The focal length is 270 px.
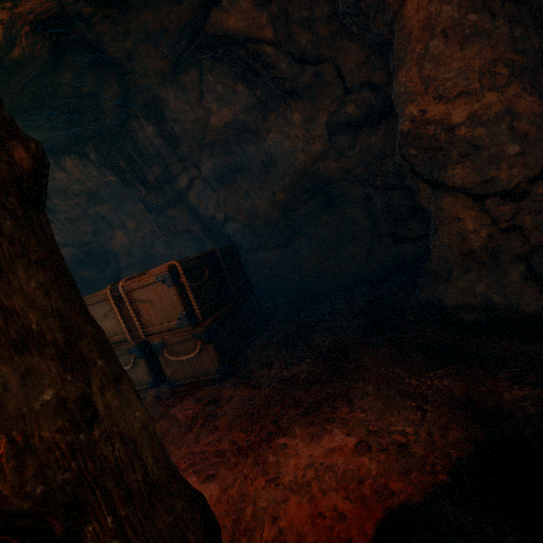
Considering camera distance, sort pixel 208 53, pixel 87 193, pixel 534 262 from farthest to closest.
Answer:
pixel 87 193
pixel 208 53
pixel 534 262

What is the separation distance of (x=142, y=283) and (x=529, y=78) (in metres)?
4.92

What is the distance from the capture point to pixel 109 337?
4.28 metres

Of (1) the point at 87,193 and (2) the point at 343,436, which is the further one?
(1) the point at 87,193

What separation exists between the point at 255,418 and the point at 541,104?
424cm

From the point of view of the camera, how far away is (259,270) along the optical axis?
294 inches

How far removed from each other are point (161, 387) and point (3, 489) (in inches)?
159

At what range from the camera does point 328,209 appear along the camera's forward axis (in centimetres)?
626

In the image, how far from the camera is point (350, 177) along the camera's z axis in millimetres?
5523

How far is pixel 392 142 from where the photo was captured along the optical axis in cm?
449

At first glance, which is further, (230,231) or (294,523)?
(230,231)

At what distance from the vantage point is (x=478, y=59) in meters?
2.68

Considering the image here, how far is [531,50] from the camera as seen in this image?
2.69 m

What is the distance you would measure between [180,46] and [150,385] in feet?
18.6

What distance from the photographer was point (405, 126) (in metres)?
3.30

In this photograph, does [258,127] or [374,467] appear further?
[258,127]

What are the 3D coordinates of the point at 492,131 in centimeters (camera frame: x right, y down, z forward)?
(226, -142, 277)

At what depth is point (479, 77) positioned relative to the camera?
2.71 metres

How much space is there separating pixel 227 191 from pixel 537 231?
5982mm

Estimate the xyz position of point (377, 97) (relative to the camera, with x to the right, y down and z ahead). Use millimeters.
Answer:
(1687, -2784, 4336)

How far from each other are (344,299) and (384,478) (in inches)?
137

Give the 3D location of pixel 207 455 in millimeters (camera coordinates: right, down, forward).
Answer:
(-576, 1650, 2439)

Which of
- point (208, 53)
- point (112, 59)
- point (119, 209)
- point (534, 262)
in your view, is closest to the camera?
point (534, 262)
